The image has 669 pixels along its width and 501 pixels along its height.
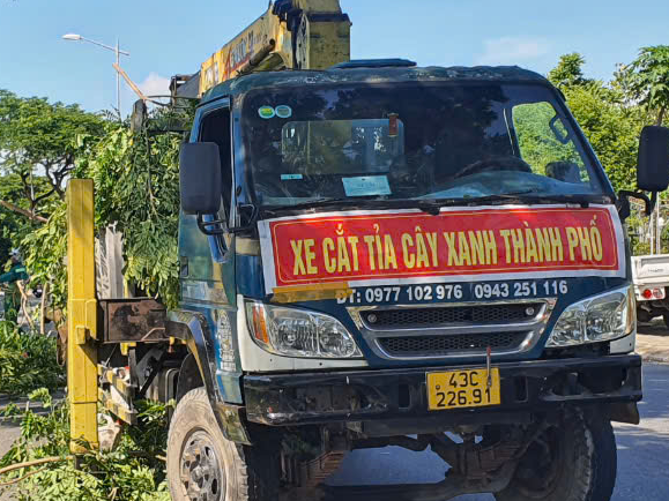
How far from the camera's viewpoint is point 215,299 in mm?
6487

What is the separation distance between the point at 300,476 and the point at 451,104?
214cm

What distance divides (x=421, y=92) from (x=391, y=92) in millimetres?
169

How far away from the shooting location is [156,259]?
7.55 metres

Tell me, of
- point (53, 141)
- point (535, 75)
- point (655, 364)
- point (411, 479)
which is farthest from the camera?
point (53, 141)

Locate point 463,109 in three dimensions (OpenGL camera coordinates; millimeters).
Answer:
(698, 768, -6892)

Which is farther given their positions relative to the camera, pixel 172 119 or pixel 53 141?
pixel 53 141

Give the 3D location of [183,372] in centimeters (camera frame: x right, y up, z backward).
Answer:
(-89, -72, -745)

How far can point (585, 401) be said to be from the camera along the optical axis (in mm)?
6235

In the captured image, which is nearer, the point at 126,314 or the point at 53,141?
the point at 126,314

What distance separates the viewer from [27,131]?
45.0 meters

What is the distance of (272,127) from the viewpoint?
6603 millimetres

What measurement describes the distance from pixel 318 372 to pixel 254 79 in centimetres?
178

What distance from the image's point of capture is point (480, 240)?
6166 millimetres

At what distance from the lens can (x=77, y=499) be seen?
294 inches

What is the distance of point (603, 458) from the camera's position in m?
6.75

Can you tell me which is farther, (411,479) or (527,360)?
(411,479)

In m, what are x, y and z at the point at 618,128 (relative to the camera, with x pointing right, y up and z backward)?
(11.66, 5.03, -52.73)

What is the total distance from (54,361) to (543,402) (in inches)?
396

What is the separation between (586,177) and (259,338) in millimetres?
2027

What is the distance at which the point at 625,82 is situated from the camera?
180 ft

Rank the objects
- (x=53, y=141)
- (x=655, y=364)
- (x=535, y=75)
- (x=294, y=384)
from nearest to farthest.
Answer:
(x=294, y=384), (x=535, y=75), (x=655, y=364), (x=53, y=141)

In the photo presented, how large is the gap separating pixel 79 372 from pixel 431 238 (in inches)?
120
